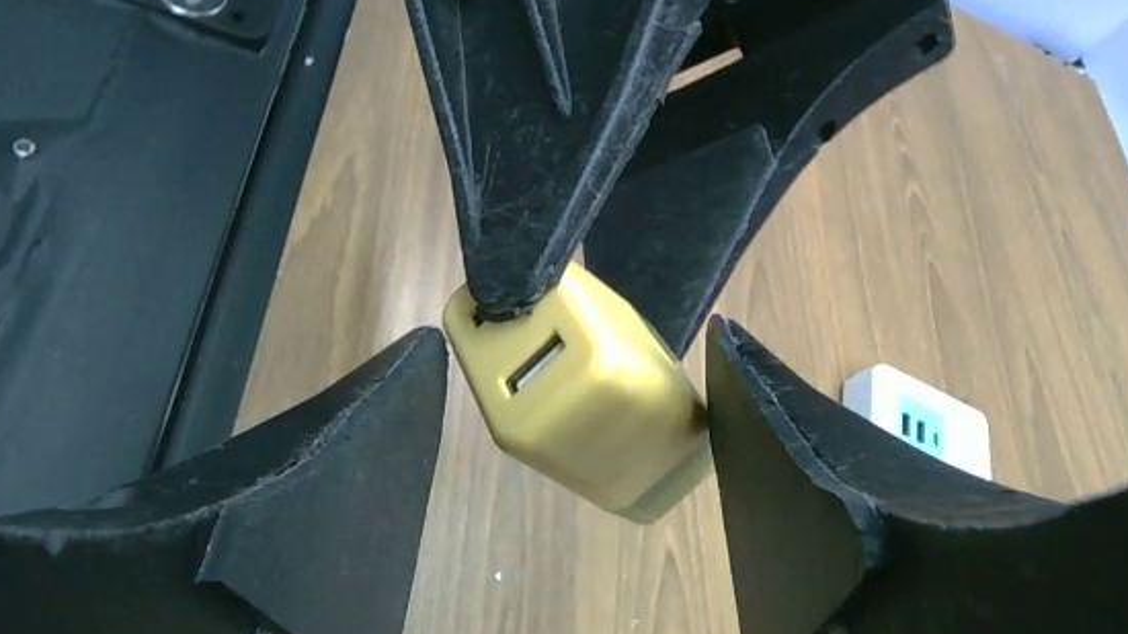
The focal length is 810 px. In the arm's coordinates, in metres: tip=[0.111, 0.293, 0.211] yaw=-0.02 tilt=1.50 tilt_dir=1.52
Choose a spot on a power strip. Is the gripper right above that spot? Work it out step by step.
Power strip: at (930, 419)
Spot straight below the gripper: (574, 340)
Error right in the picture ≈ 0.279 m
Error up in the picture ≈ 0.095 m (measured in the arm's xy plane; from this camera angle, the point appears below the landing spot)
Picture right, in the arm's axes = (cos(yaw), sin(yaw)) = (cos(-0.02), sin(-0.02)) = (1.000, -0.020)
Picture up, in the arm's axes = (-sin(yaw), cos(yaw)) = (0.020, 1.000)
Move = error right × picture right + error up × picture up = 0.279 × (1.000, -0.020) + 0.095 × (0.020, 1.000) = (0.281, 0.089) m
New position = tip + move = (0.111, 0.293) + (0.281, 0.089) = (0.392, 0.382) m
Length of the move = √(0.281² + 0.089²) = 0.295 m
Lined up (within 0.02 m)? 0.295 ≥ 0.02, so no
